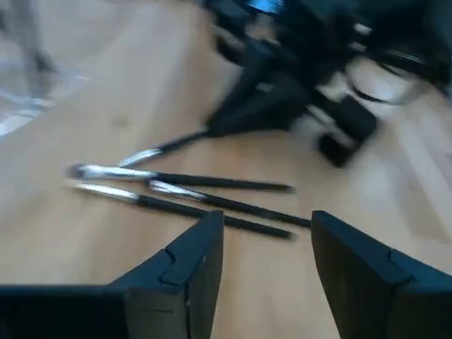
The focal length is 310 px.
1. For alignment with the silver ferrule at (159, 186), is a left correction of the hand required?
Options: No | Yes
Yes
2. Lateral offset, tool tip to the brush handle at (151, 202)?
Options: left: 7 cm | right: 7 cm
left: 7 cm
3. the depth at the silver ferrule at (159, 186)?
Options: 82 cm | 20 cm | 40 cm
20 cm
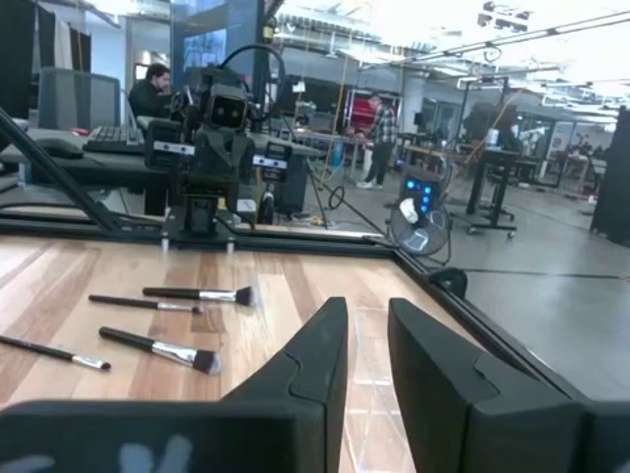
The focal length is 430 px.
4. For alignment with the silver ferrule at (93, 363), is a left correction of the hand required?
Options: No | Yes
Yes
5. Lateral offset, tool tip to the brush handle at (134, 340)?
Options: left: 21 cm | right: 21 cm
left: 21 cm
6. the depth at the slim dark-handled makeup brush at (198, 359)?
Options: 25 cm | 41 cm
41 cm
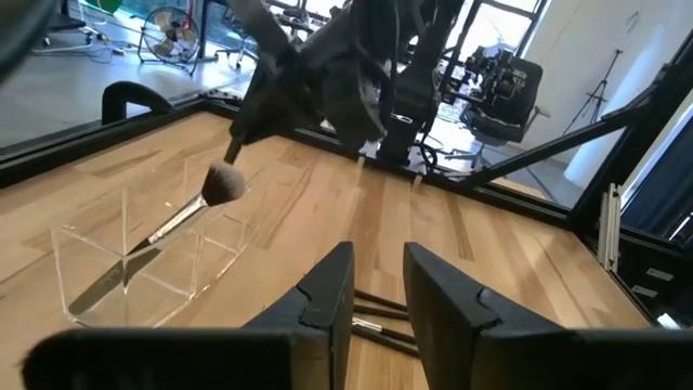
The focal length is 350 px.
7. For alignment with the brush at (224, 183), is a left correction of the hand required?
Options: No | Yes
Yes
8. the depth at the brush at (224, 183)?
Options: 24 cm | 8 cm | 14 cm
24 cm
